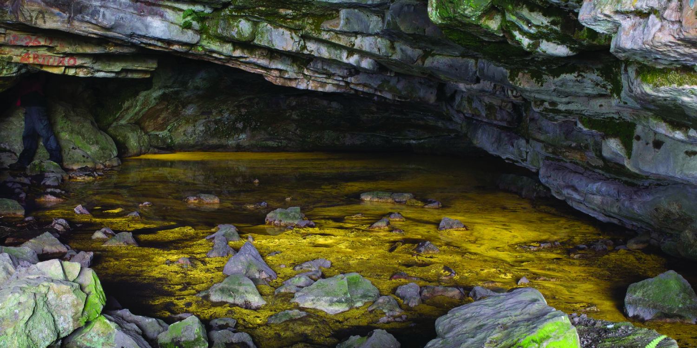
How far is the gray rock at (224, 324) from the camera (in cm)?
538.7
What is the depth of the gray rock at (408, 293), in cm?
625.0
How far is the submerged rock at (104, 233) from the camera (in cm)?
806.2
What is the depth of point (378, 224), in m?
9.555
